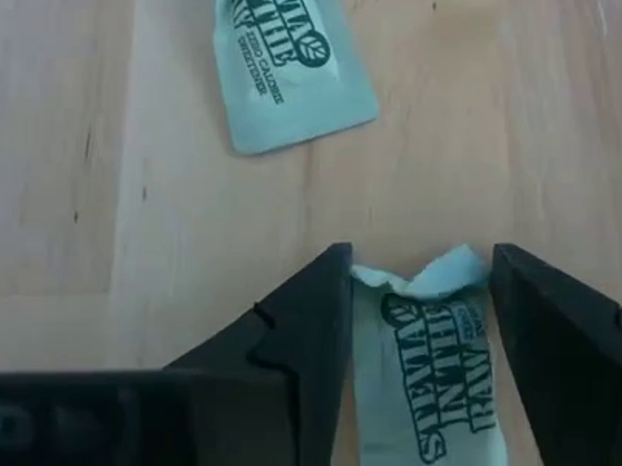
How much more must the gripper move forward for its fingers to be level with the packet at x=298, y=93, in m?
To be level with the packet at x=298, y=93, the gripper must still advance 0.018 metres.
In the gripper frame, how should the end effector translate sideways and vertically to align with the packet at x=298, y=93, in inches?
The alignment correction needed for the packet at x=298, y=93 in the tool frame is 1.2 inches to the left and 1.4 inches up.
